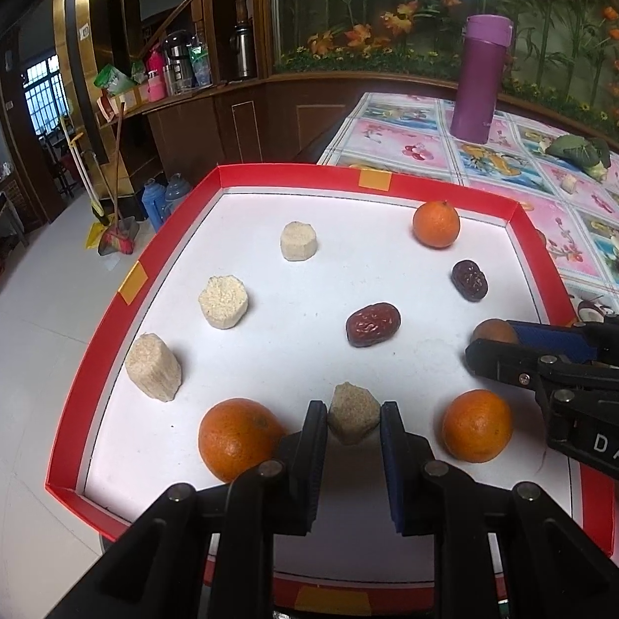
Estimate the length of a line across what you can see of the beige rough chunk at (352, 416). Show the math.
Real size ≈ 2.5 cm
Opposite edges: (343, 444), (363, 387)
Size in the image = √((363 - 343)² + (444 - 387)²) = 60 px
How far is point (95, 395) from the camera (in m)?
0.115
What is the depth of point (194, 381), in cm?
13.6
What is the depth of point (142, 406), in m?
0.126
